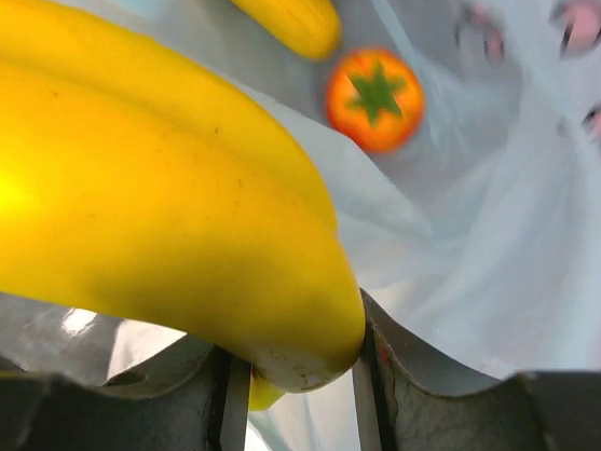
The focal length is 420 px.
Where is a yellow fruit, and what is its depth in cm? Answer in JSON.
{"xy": [101, 209], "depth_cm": 6.2}
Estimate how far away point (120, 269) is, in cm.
6.6
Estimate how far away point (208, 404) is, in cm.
7.8
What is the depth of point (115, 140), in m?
0.06
